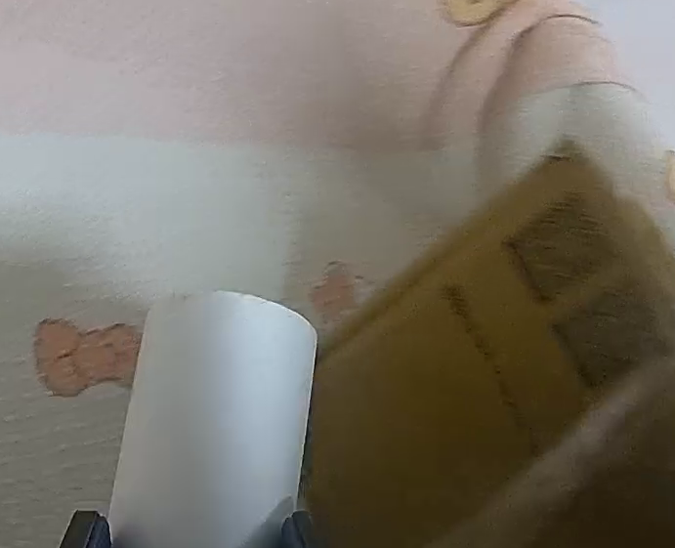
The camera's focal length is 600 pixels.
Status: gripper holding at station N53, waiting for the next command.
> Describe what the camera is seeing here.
A smooth white cylinder stands upright between two dark gripper tips at the bottom of the view. To its right is a brown, box-like object with two darker square patches. Behind them is a pale pink and whitish surface decorated with pinkish-orange bow shapes.
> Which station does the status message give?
The status message gives station N53.
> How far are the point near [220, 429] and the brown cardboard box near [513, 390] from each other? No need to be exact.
About 140mm apart.
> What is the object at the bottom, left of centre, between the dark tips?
It is a smooth white cylinder.
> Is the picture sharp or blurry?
Somewhat blurry
